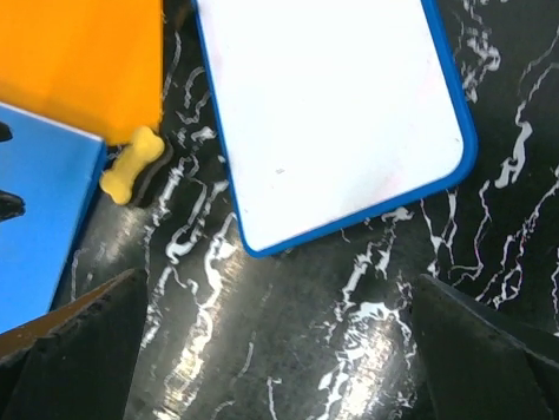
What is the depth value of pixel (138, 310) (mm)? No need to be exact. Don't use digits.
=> One hundred forty millimetres.
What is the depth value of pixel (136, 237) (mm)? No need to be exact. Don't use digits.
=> Four hundred thirty-eight millimetres.
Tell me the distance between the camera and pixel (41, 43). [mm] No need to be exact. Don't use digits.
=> Five hundred five millimetres.
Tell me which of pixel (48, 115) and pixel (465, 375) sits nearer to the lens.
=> Pixel (465, 375).
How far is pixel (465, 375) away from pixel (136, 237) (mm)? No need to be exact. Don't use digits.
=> Three hundred eighty-two millimetres.
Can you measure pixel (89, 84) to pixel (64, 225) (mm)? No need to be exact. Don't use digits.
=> One hundred forty-eight millimetres.
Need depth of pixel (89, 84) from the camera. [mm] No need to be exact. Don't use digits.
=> Four hundred seventy-nine millimetres.
